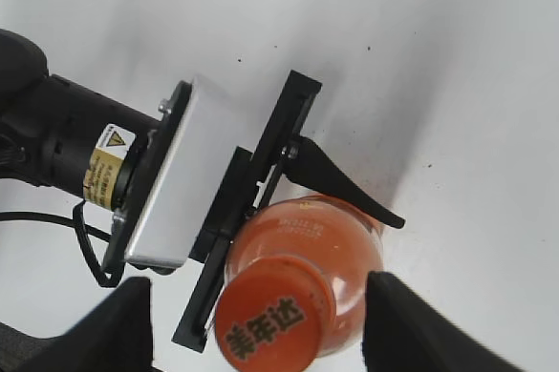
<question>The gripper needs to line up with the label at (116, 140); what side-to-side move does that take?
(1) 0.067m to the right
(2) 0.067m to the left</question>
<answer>2</answer>
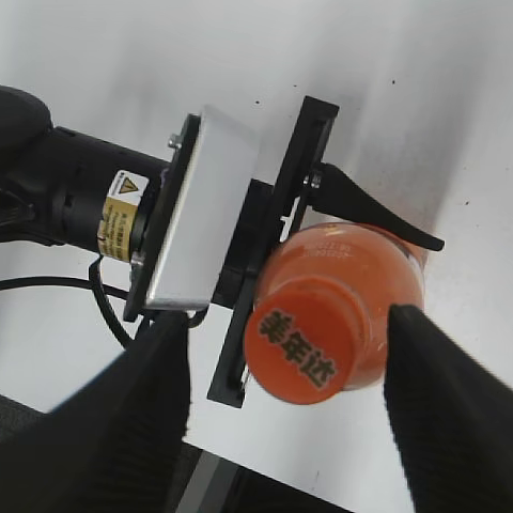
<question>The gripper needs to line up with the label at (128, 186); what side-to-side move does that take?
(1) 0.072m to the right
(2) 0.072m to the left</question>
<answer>2</answer>
